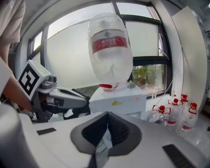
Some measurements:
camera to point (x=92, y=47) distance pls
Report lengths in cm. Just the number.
29.0
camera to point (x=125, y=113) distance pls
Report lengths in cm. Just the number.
27.7
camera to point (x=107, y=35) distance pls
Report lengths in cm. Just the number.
22.9
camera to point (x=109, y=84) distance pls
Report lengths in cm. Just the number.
31.4
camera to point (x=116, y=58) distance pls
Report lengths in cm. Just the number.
25.3
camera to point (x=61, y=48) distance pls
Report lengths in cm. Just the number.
88.7
